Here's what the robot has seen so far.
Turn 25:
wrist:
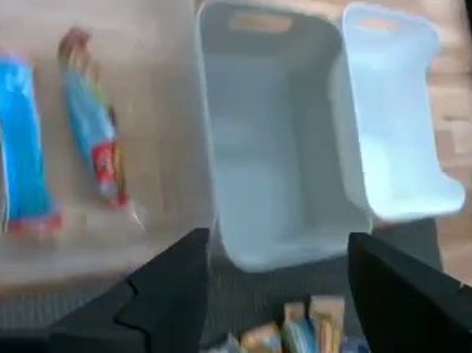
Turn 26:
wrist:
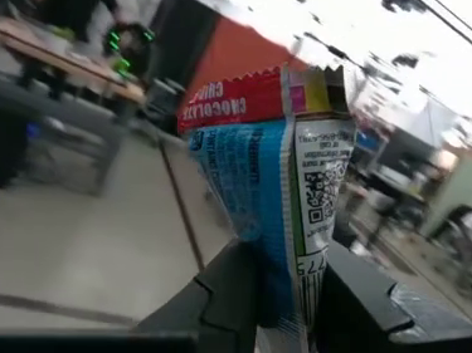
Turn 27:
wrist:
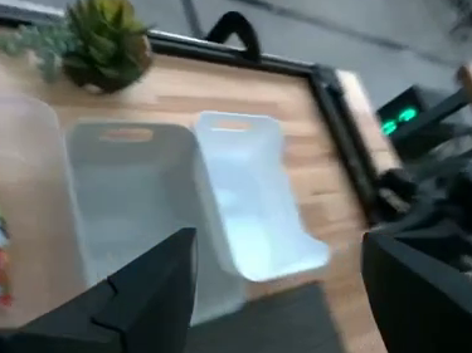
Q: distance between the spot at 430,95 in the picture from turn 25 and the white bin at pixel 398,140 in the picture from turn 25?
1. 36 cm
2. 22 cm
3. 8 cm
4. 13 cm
4. 13 cm
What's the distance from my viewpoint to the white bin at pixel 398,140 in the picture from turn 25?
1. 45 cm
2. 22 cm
1. 45 cm
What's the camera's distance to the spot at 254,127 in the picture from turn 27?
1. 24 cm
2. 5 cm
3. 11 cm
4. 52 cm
4. 52 cm
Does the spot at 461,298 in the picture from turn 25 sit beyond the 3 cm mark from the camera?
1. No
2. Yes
2. Yes
